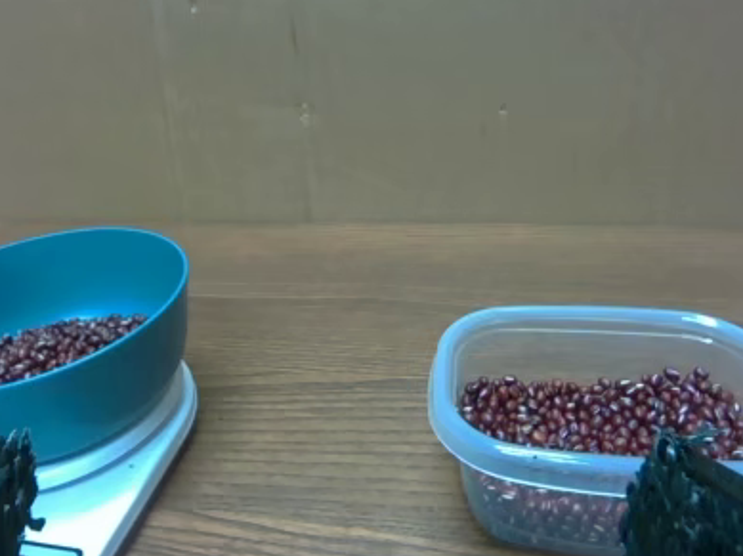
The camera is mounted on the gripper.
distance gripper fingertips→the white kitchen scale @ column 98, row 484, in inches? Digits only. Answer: 10.4
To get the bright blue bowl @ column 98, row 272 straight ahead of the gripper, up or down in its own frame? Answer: down
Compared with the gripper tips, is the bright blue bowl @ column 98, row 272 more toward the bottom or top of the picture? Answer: top
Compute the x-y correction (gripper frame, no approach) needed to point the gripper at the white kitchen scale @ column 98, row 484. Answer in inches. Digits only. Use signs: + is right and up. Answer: (-4.9, -6.7)
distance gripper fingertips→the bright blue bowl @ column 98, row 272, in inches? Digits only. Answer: 13.7
